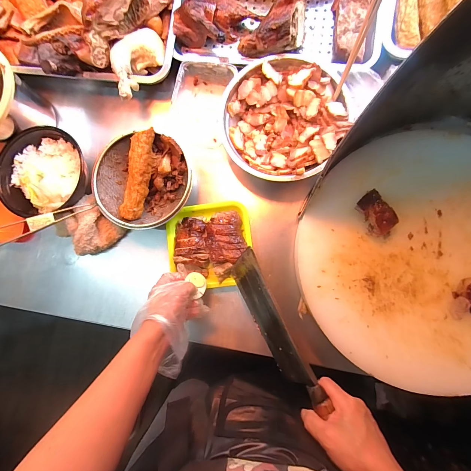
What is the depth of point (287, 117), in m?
0.421
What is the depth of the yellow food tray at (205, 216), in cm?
48.0
